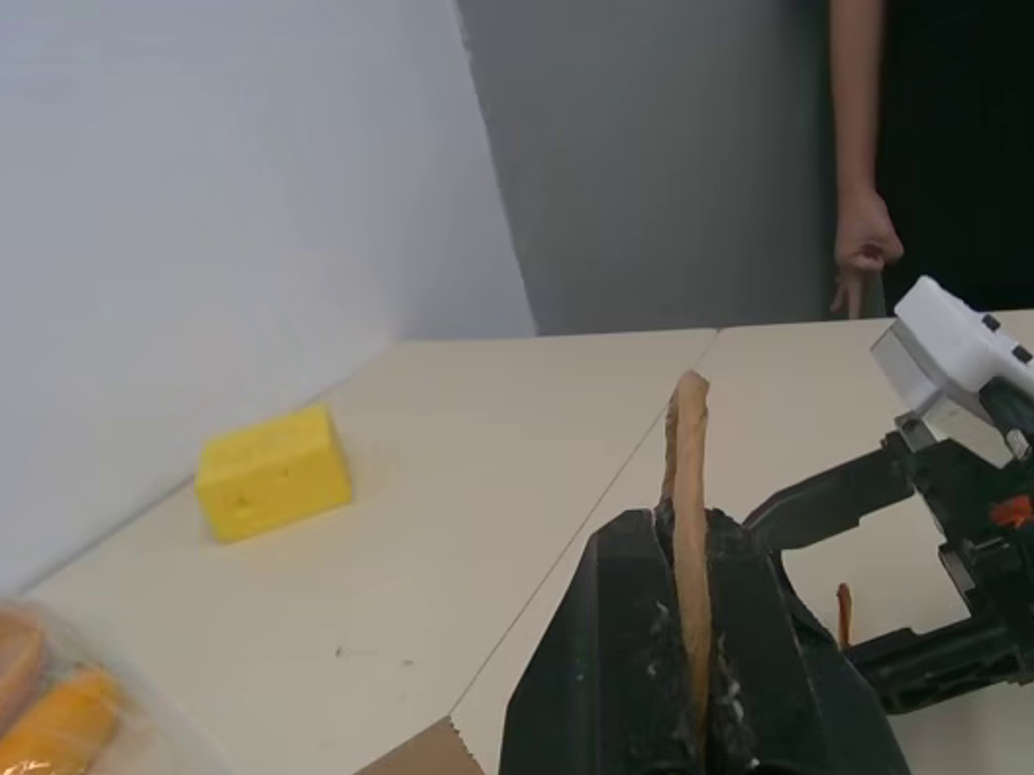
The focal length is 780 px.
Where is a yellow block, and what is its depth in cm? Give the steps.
Location: (277, 471)
Edge pixels: (198, 498), (339, 451)
Apparent size = sqrt((339 - 198)^2 + (498 - 451)^2) = 149 px
Physical size: about 10.1 cm
Distance = focal length * physical size / apparent size = 780 * 10.1 / 149 = 52.9 cm
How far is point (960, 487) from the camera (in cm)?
22.4
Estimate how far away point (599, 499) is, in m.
0.493
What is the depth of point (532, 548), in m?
0.464
